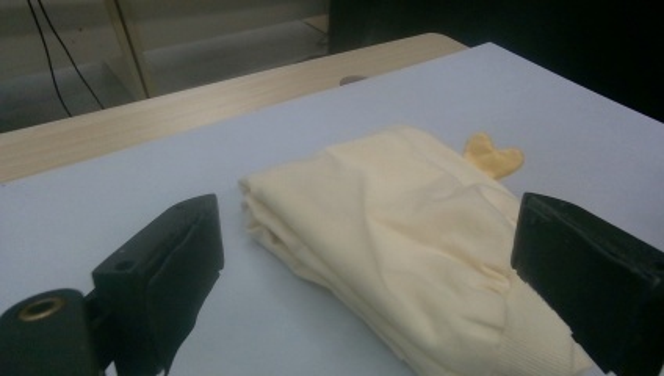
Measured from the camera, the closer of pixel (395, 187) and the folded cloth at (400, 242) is the folded cloth at (400, 242).
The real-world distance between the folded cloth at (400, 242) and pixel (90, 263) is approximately 19.0cm.
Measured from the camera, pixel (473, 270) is 16.9cm away.
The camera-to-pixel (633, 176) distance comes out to 32.2cm.
